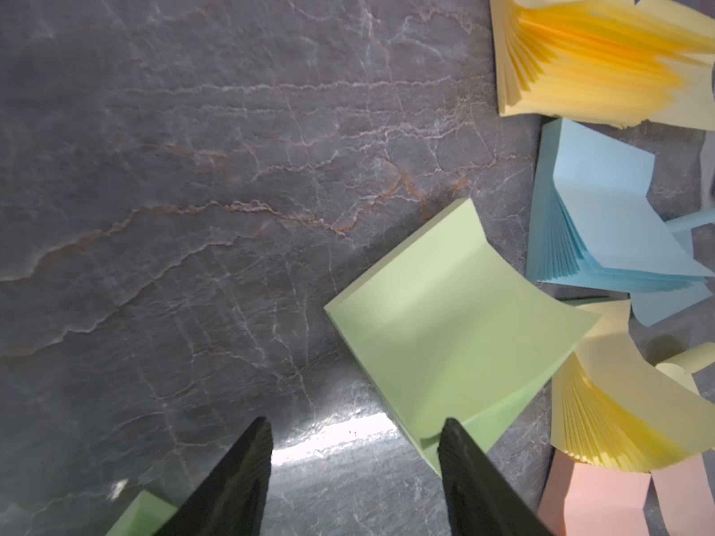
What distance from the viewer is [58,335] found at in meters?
0.088

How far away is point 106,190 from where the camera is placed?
9.1 cm

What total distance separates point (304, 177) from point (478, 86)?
0.313 feet

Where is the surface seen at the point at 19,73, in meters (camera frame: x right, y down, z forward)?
(-0.097, -0.052, 0.083)

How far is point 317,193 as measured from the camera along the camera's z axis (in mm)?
116

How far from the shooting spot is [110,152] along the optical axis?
3.59 inches

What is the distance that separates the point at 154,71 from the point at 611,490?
28.5cm

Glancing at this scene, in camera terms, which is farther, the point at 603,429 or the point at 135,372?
the point at 603,429

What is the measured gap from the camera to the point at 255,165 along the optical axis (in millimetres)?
107

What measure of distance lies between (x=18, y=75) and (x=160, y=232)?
0.054 m

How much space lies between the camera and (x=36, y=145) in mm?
85

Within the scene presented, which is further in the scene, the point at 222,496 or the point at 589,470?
the point at 589,470

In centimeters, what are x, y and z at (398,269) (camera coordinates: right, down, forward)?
(1.7, 0.0, 12.2)

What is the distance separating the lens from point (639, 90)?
0.155 meters

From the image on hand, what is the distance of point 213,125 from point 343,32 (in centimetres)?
6.2

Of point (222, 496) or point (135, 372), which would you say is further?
point (135, 372)

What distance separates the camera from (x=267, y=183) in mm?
109

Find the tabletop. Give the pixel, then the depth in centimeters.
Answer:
[148, 186], 9.5 centimeters
